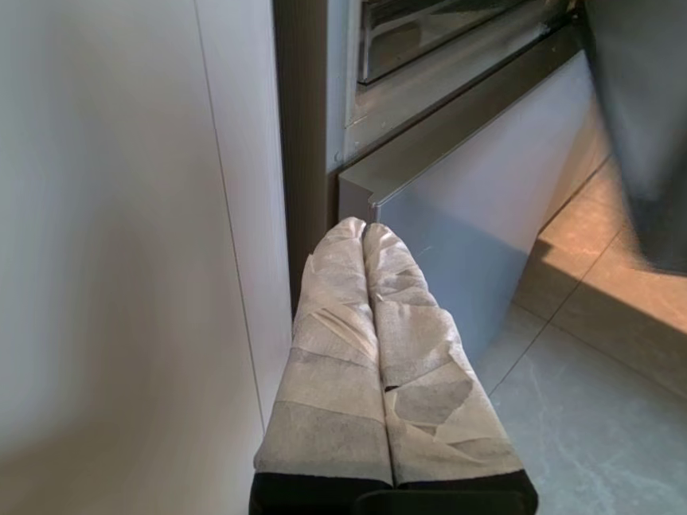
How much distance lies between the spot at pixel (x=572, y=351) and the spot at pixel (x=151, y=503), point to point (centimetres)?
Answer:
109.3 centimetres
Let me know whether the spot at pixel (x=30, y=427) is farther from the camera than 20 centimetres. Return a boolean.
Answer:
true
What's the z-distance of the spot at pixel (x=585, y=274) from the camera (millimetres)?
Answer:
1522 millimetres
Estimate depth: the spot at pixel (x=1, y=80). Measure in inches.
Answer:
10.0 inches
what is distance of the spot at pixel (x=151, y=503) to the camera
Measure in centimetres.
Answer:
57.7 centimetres
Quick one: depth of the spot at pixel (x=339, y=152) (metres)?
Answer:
0.497 metres
